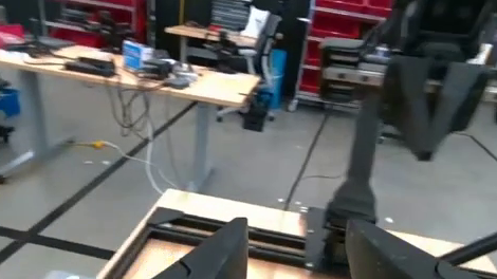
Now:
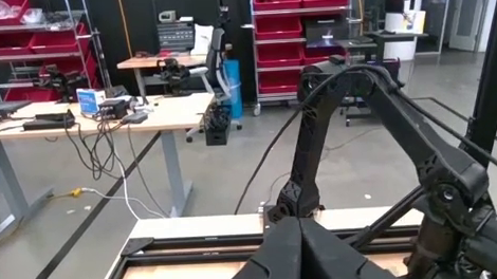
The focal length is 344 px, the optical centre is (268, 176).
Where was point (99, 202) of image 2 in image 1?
[119, 159]
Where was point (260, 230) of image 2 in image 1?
[301, 233]
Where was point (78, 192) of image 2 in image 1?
[100, 145]
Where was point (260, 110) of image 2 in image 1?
[296, 107]
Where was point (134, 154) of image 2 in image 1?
[165, 120]
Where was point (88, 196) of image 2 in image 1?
[109, 150]
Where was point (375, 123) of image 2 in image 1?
[408, 147]
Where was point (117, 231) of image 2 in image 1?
[131, 193]
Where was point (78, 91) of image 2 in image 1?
[125, 43]
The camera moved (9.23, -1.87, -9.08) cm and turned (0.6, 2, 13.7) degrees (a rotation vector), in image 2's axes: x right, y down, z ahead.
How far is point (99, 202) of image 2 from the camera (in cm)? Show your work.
Match in image 1: (119, 159)
Lens distortion: small
Corrected for the turn = (119, 159) rotated by (-0.6, -2, -13.7) degrees = (105, 200)
Disparity in x = 105 - 99 = 6 px, too small to triangulate
Depth by eye ≈ 270.5 cm
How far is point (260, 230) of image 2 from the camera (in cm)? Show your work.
Match in image 1: (301, 233)
Lens distortion: small
Corrected for the turn = (301, 233) rotated by (-0.6, -2, -13.7) degrees = (302, 228)
Disparity in x = 302 - 260 = 42 px
Pixels from centre = 302 - 268 = 34 px
Depth = (focal length * move right - pixels from centre * move ahead) / disparity = (344 * 9.23 - 34 * (-9.08)) / 42 = (3175.12 - (-308.72)) / 42 = 3483.84 / 42 = 82.9 cm
